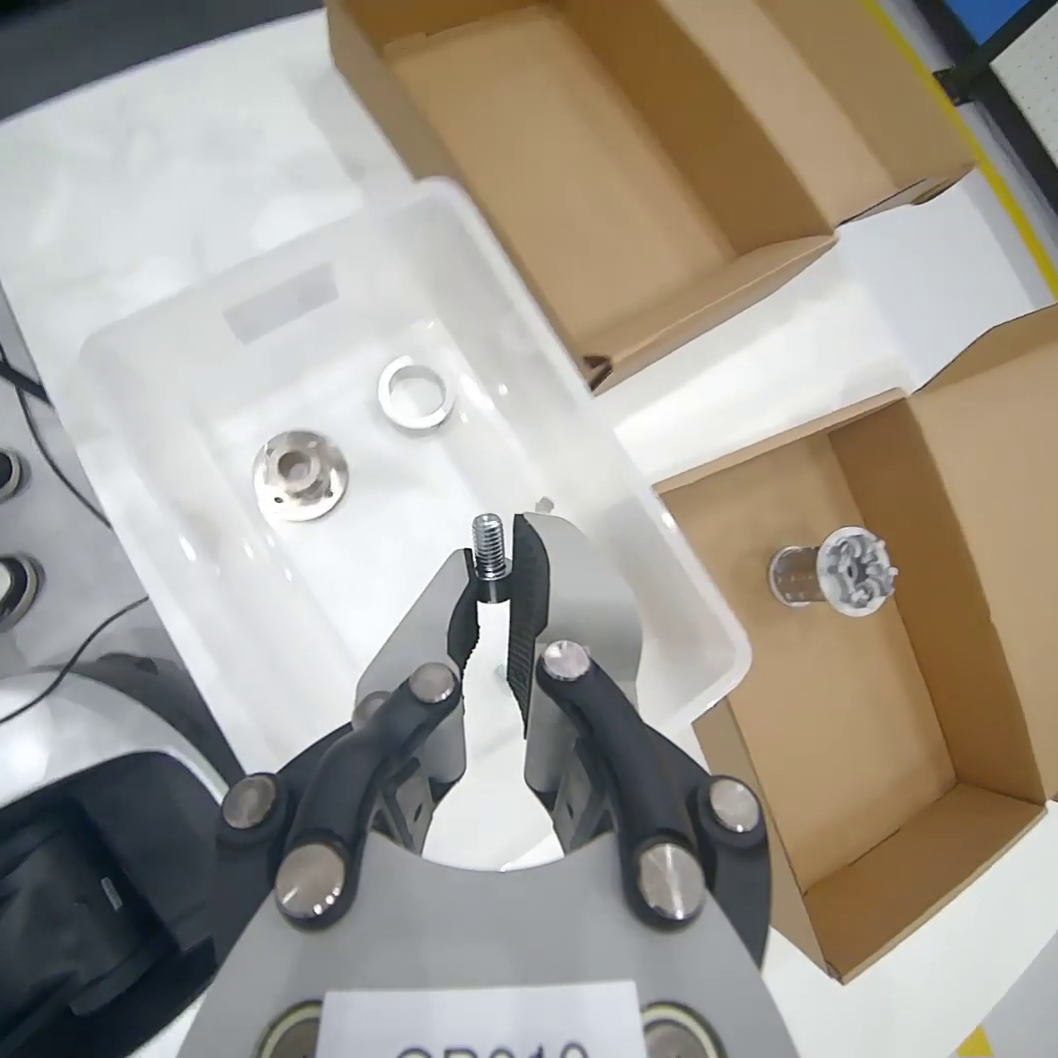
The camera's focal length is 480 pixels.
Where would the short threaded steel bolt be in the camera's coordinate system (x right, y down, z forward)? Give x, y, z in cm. (-0.5, 0.5, 11.5)
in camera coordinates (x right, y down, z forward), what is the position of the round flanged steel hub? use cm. (-12.8, -3.2, 29.8)
